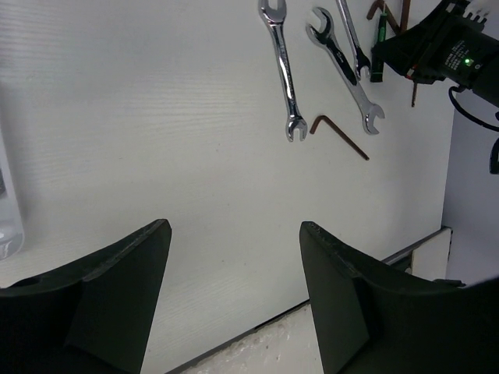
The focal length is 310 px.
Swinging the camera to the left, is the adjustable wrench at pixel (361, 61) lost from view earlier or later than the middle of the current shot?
Earlier
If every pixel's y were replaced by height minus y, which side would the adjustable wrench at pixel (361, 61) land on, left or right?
Right
